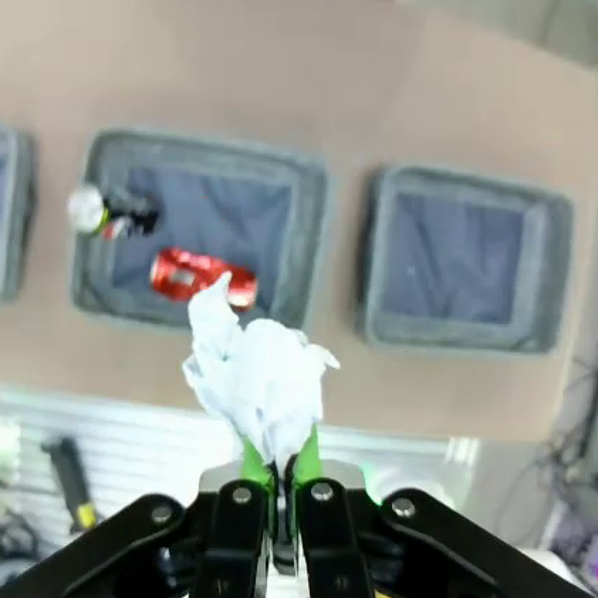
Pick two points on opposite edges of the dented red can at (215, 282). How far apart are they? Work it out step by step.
Physical span ≈ 12.7 cm
Opposite edges: (151, 267), (256, 293)
Apparent span = √((256 − 151)² + (293 − 267)²) = 108 px
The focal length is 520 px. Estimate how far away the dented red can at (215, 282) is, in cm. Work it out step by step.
Depth = focal length × physical span ÷ apparent span = 520 × 12.7 ÷ 108 = 61.1 cm
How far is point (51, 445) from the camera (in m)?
0.801
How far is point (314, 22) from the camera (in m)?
0.624
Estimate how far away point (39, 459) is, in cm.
82.6
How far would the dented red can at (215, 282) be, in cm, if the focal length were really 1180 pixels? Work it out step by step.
Depth = focal length × physical span ÷ apparent span = 1180 × 12.7 ÷ 108 = 138.8 cm
